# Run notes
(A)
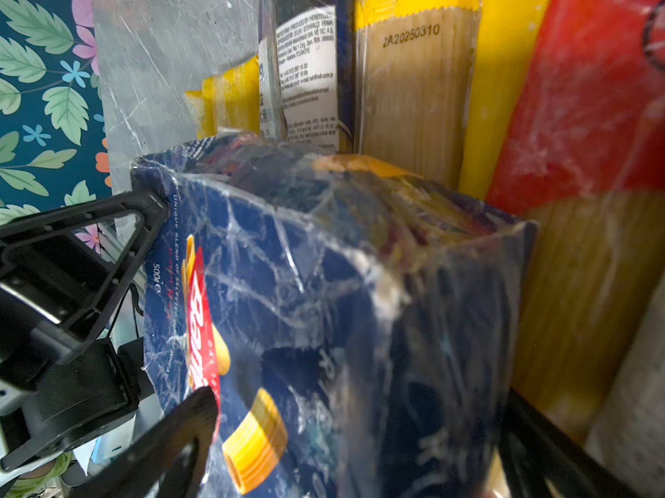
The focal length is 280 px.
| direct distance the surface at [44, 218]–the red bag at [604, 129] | 22cm. |
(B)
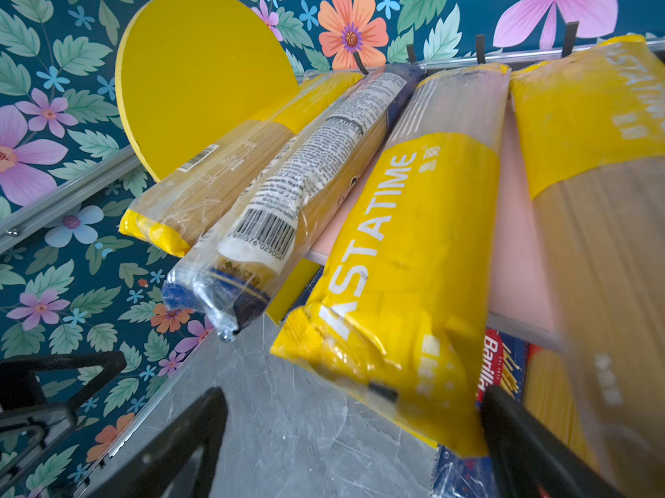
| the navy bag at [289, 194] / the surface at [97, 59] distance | 55cm. |
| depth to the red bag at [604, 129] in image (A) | 7cm. |
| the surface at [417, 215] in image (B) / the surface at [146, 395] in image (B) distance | 82cm. |
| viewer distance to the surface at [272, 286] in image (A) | 8cm. |
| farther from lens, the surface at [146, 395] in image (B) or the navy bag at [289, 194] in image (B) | The surface at [146, 395] in image (B). |
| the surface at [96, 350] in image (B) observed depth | 60cm. |
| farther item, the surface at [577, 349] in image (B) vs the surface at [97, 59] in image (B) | The surface at [97, 59] in image (B). |
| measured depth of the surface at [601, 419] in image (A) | 8cm. |
